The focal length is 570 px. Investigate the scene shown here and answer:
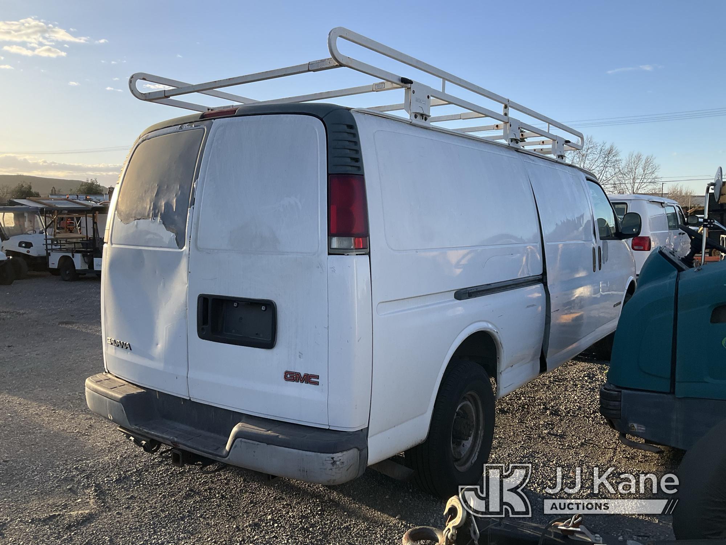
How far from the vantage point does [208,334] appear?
10.1 ft

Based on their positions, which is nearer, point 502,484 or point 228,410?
point 228,410

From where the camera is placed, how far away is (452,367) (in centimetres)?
349

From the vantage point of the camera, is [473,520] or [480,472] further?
[480,472]

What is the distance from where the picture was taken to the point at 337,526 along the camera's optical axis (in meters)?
3.33

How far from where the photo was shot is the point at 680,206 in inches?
593

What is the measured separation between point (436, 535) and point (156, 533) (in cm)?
189

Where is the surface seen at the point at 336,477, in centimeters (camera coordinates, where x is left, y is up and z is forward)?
(12, -96, 264)

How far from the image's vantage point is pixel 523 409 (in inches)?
211

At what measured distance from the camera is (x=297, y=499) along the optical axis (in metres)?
3.63

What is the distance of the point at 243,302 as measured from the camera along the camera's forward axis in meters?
2.99

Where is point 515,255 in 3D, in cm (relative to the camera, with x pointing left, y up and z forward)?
(-113, 12, 419)

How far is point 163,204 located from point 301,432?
1.61 metres

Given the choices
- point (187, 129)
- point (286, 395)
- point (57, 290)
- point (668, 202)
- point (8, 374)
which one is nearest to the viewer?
point (286, 395)

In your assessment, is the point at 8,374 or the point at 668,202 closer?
the point at 8,374

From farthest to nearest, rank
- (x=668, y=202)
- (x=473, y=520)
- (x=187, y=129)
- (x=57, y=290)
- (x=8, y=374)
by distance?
(x=57, y=290) > (x=668, y=202) > (x=8, y=374) > (x=187, y=129) > (x=473, y=520)

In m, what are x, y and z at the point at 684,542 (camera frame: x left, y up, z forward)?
(-1.22, -1.02, 2.15)

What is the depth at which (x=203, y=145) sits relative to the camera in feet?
10.6

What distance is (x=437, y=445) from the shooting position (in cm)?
329

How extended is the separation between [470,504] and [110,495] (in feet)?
8.10

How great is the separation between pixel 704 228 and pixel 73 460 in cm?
487

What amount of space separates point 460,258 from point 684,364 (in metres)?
1.46

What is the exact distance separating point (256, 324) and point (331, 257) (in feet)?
1.94
